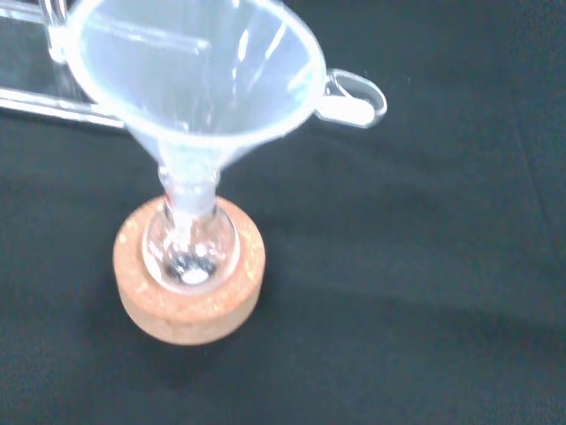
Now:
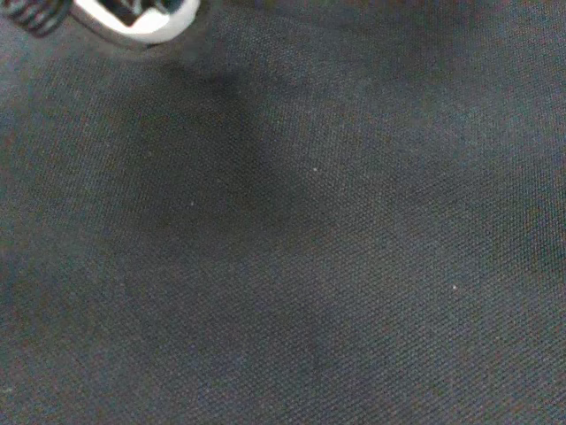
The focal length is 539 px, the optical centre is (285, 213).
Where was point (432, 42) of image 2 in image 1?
[408, 147]
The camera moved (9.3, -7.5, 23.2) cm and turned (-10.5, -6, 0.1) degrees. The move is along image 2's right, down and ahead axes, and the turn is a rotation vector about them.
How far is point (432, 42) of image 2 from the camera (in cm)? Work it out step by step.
In image 1: (408, 147)
Lens distortion: small
Corrected for the turn = (408, 147) rotated by (10.5, 6, -0.1) degrees = (476, 39)
Parallax in x = 476 - 432 = 44 px
Pixels from centre = 476 - 285 = 191 px
Depth = (focal length · move right - pixels from centre · move ahead) / parallax = (539 · 9.3 - 191 · 23.2) / 44 = (5012.7 - 4431.2) / 44 = 581.5 / 44 = 13.2 cm
